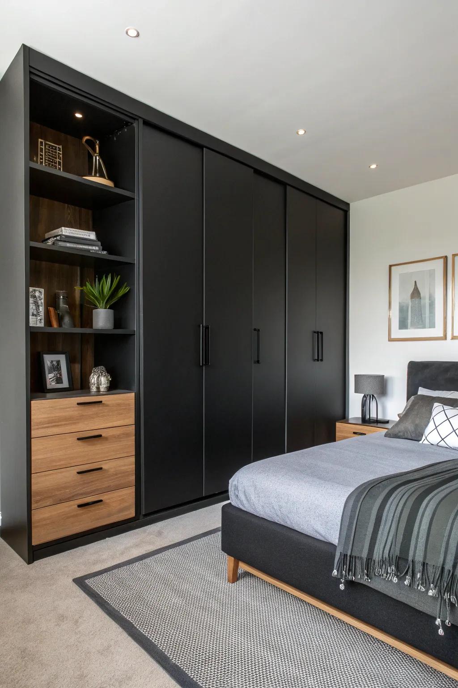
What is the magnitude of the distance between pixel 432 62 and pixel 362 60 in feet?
1.27

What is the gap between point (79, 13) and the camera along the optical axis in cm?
211

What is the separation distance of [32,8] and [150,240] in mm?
1273

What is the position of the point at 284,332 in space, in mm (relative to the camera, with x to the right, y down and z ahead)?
(490, -100, 3973)

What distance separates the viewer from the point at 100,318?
280 centimetres

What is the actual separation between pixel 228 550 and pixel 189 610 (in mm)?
316

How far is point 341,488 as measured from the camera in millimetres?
1799

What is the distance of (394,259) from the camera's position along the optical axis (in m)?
4.39

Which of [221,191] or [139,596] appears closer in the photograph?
[139,596]

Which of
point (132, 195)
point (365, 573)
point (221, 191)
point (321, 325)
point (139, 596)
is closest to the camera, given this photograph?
point (365, 573)

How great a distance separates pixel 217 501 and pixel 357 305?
252 cm

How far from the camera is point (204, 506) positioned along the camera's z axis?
10.6 feet

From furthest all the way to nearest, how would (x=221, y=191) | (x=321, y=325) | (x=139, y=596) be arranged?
(x=321, y=325), (x=221, y=191), (x=139, y=596)

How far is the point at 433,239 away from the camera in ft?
13.4

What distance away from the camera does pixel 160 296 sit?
296 cm

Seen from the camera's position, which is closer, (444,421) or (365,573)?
(365,573)

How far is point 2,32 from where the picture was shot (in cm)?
223

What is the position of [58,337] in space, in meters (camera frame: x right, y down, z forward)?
(-1.11, -0.04, 2.95)

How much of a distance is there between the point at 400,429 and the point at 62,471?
6.88 feet

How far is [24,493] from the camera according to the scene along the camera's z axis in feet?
7.72

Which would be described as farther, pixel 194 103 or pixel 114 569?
pixel 194 103

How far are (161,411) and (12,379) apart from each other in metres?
0.92

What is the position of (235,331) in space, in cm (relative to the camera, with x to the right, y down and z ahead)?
(5, -9, 348)
